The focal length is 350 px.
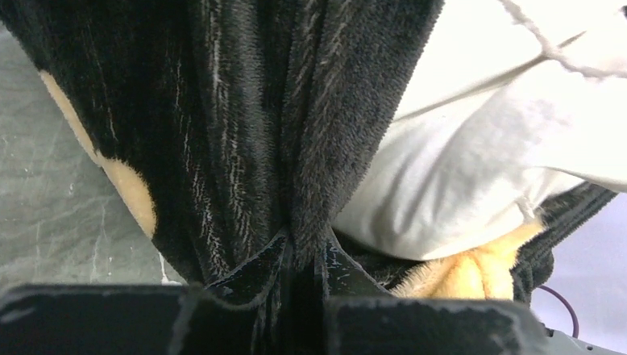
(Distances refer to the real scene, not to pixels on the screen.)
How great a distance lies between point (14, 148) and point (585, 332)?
81.8cm

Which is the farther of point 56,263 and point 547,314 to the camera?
point 547,314

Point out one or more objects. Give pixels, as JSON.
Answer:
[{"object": "pillowcase", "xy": [465, 159]}]

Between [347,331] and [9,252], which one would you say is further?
[9,252]

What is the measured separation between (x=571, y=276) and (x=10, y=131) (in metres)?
0.780

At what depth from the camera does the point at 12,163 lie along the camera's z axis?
0.192 meters

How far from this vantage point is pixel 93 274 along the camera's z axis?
21.5 centimetres

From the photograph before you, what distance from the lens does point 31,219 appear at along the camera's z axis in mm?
196

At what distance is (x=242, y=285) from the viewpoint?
79 millimetres

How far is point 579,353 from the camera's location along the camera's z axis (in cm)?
37.2

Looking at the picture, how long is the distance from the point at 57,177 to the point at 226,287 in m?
0.185

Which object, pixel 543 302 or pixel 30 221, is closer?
pixel 30 221

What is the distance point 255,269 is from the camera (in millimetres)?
90

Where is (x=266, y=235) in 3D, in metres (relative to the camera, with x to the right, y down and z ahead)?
(-0.017, 0.020, 0.123)

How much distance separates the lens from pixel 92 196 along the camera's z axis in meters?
0.219

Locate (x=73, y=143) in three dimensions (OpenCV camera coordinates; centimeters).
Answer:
(-14.6, -2.1, 21.4)

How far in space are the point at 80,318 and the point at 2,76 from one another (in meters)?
0.226

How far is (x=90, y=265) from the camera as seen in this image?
0.214m
